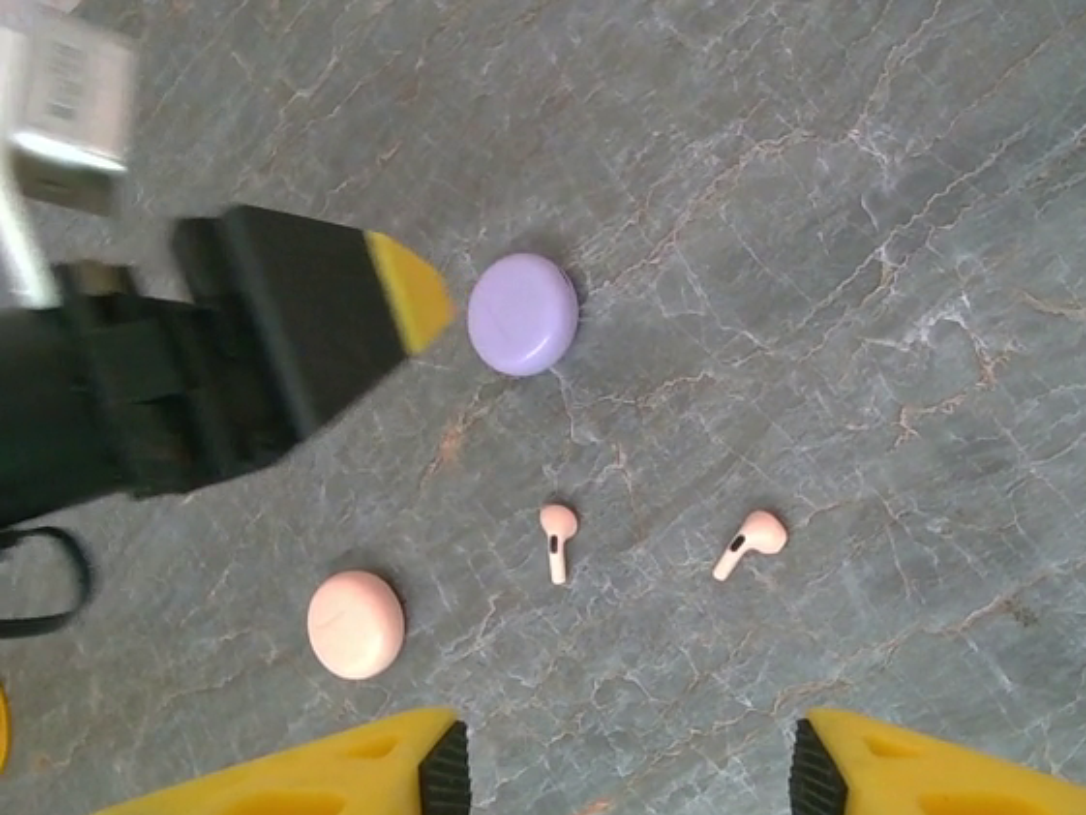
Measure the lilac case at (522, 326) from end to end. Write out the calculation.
Physical size: about 4.9 cm
Edges: (522, 254), (522, 376)
Size in pixels = 376 - 254 = 122 px
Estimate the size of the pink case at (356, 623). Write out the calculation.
Physical size: about 4.9 cm
Edges: (348, 677), (364, 572)
Size in pixels = sqrt((364 - 348)^2 + (677 - 572)^2) = 106 px
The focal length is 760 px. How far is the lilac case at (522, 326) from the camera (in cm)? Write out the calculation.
Distance = focal length * physical size / size in pixels = 760 * 4.9 / 122 = 30.5 cm
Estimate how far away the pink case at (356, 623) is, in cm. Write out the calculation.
Distance = focal length * physical size / size in pixels = 760 * 4.9 / 106 = 35.1 cm
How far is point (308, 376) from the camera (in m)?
0.182
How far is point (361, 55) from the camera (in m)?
0.363
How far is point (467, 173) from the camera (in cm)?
33.7
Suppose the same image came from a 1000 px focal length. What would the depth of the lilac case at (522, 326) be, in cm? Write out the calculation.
Distance = focal length * physical size / size in pixels = 1000 * 4.9 / 122 = 40.2 cm
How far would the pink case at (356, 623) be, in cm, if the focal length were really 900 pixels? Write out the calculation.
Distance = focal length * physical size / size in pixels = 900 * 4.9 / 106 = 41.6 cm
